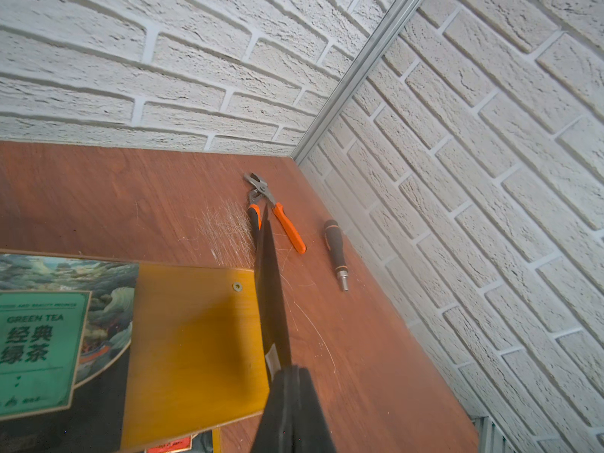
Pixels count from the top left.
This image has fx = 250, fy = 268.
[request] Seen from the camera, which is farther off, point (x=523, y=44) or point (x=97, y=406)? Format: JSON
[reply] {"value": "point (x=523, y=44)"}
[request] Compute the depth of point (x=418, y=353) in camera coordinates. Answer in cm. Format: JSON
[reply] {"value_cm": 53}
[request] Now find how far point (x=418, y=353) is from point (x=523, y=44). Answer in cm. Format: JSON
[reply] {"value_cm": 55}
[request] Tell me how far into the scene point (x=278, y=236) sits, measured from the camera. Answer in cm. Format: JSON
[reply] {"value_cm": 48}
[request] How far is point (x=475, y=214) from me, looking through this camera? Answer in cm. Format: JSON
[reply] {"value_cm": 51}
[request] Point (x=485, y=203) is how far from the camera? Answer in cm. Format: JSON
[reply] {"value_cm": 50}
[request] how far between point (x=475, y=214) and point (x=258, y=177)
Answer in cm. Format: JSON
[reply] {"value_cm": 44}
